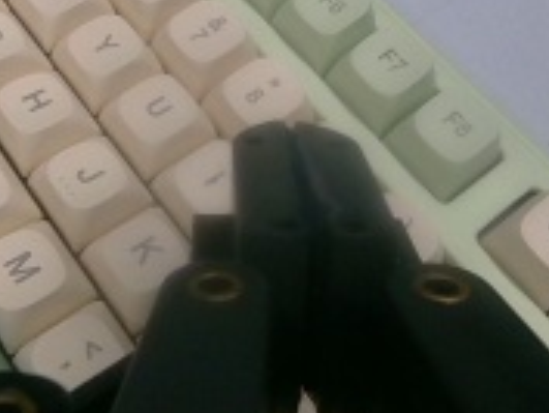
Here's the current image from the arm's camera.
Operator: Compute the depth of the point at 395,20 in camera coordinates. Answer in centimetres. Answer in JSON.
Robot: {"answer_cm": 15.1}
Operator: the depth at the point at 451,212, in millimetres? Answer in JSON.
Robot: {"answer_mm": 138}
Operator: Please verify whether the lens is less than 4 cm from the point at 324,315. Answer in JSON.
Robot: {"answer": false}
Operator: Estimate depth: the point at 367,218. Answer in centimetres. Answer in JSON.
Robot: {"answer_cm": 8.3}
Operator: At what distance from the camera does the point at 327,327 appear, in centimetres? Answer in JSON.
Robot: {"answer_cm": 8.1}
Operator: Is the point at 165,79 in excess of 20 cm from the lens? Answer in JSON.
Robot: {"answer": false}
